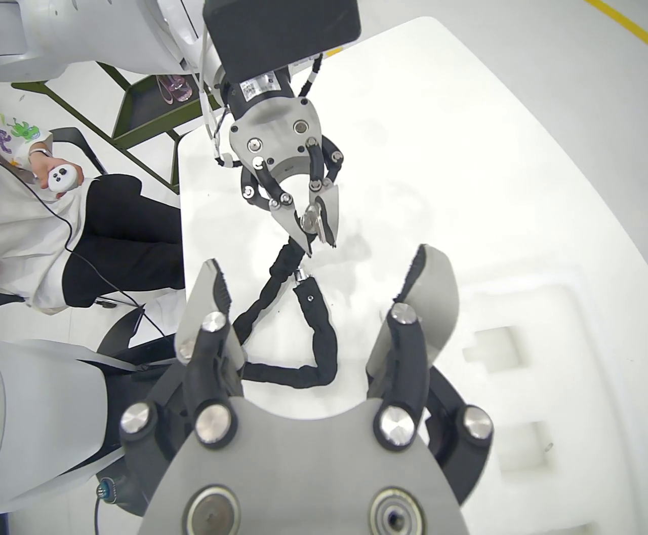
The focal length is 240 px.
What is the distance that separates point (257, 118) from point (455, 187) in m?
0.275

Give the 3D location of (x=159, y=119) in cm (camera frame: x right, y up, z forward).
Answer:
(-54.9, 49.2, 84.0)

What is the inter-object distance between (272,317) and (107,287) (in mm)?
594

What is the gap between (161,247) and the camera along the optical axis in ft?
2.223

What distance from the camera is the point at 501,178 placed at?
0.309m

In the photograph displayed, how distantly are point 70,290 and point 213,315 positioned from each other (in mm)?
824

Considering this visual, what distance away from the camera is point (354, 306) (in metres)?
0.320

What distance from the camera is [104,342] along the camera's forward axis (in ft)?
2.406

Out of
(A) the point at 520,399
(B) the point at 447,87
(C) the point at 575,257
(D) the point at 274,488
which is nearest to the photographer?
(D) the point at 274,488

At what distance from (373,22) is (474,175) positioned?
1.705 meters

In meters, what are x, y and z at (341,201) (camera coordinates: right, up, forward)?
(0.043, 0.087, 0.373)

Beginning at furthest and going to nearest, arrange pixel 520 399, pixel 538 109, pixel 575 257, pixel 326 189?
pixel 538 109
pixel 575 257
pixel 520 399
pixel 326 189

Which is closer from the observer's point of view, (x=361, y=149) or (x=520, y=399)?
(x=520, y=399)

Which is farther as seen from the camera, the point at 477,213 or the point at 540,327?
the point at 477,213

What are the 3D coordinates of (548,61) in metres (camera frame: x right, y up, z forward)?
(1.095, 0.912, 0.979)

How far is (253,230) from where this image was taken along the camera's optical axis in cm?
40.9

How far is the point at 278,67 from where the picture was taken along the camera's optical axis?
4.32 inches

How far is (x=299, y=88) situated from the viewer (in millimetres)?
473

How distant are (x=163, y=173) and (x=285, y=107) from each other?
60.93 inches

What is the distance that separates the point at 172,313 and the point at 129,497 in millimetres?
467

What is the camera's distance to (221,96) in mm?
199

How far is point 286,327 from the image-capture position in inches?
13.40

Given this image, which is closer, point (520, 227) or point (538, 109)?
point (520, 227)
